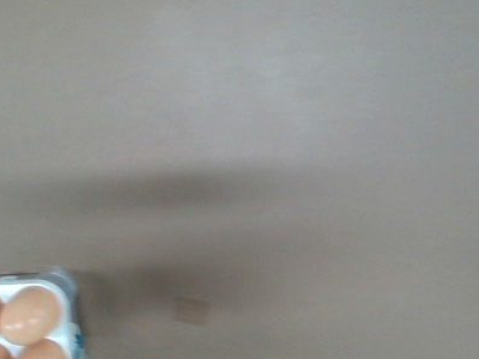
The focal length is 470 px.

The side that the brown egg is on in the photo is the left.
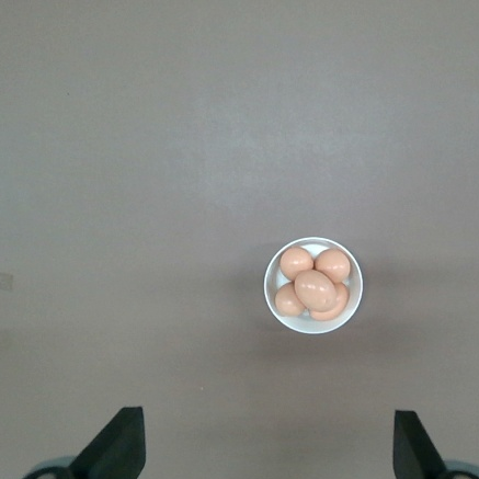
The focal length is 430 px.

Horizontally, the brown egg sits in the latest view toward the right.
